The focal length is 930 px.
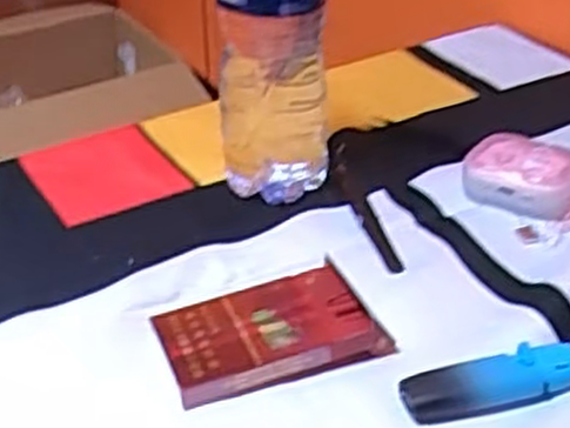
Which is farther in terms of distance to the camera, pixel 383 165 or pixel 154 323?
pixel 383 165

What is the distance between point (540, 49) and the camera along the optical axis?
745 millimetres

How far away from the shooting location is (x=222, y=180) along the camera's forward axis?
0.60 metres

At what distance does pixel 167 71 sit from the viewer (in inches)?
45.79

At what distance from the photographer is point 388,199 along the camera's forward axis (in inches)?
22.12

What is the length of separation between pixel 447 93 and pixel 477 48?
90mm

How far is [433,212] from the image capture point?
1.837 ft

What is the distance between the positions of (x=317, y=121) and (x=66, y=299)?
18.0cm

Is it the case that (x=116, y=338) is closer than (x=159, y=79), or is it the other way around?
(x=116, y=338)

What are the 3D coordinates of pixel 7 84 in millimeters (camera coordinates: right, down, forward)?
(-391, -183, 1296)

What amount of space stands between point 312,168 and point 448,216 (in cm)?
8.6

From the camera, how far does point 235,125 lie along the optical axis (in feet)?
1.77

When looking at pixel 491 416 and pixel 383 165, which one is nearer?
pixel 491 416

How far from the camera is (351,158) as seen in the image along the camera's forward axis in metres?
0.60

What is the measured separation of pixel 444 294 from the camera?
483 mm

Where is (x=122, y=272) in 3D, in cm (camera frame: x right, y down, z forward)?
(-8.8, 3.2, 50.6)

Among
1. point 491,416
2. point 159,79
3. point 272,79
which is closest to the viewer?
point 491,416

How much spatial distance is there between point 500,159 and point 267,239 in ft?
0.48

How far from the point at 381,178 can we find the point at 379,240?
2.59 inches

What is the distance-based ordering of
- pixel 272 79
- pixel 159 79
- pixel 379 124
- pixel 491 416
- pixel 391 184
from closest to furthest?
pixel 491 416 < pixel 272 79 < pixel 391 184 < pixel 379 124 < pixel 159 79

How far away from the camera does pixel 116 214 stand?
56.2cm

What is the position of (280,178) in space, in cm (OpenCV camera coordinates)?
(-0.3, -2.2, 57.0)

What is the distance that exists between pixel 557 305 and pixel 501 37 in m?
0.36
